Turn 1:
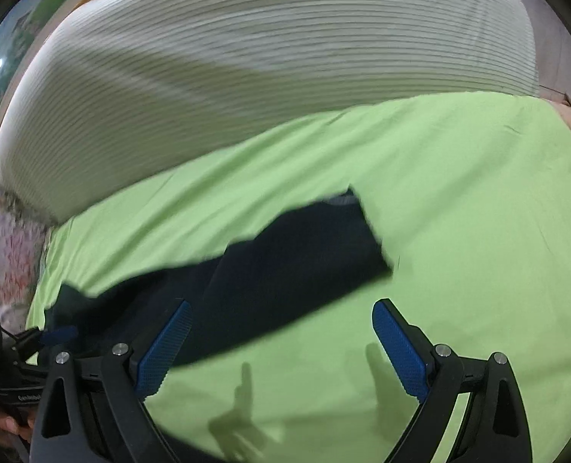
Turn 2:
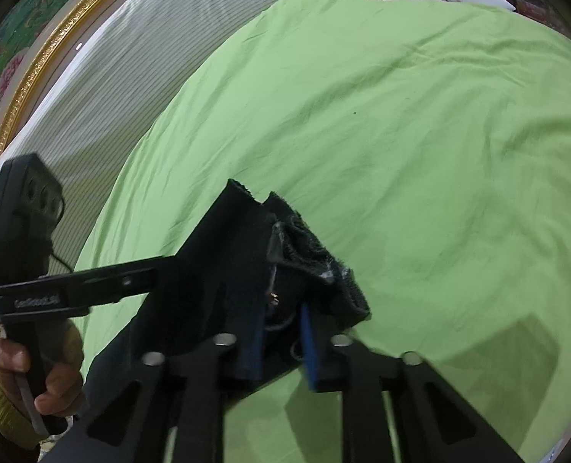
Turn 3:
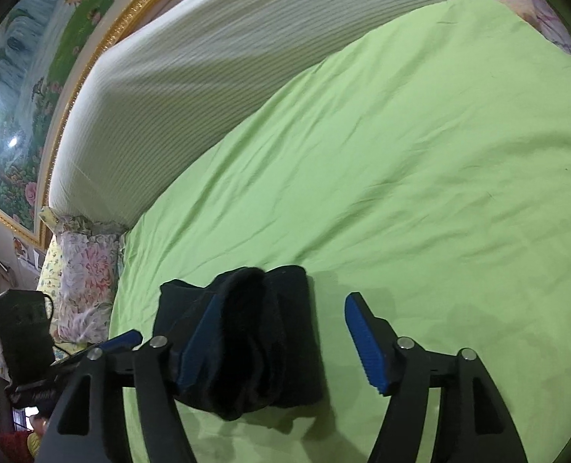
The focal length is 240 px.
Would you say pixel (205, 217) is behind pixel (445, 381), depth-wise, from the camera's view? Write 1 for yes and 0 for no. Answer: 1
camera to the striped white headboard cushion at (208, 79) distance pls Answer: 33.5 cm
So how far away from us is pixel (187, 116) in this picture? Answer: 38.3 cm
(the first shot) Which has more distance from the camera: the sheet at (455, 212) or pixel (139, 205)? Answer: Pixel (139, 205)
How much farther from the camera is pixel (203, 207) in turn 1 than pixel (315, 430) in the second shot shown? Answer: 15.5 cm
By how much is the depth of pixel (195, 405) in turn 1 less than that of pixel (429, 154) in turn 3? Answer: 6.6 cm
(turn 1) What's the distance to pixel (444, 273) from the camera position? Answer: 15.5 cm
